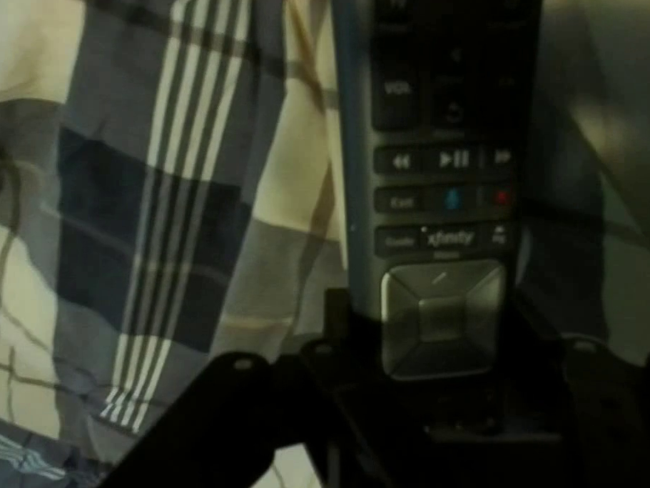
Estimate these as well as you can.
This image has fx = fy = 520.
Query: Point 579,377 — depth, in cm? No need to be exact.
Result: 11 cm
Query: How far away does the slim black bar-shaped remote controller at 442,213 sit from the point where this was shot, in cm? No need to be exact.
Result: 13 cm
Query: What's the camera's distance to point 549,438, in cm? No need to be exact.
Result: 10 cm
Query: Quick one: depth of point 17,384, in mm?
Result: 641 mm
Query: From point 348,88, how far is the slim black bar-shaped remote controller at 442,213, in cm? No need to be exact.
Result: 4 cm
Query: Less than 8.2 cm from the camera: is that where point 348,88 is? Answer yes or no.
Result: no
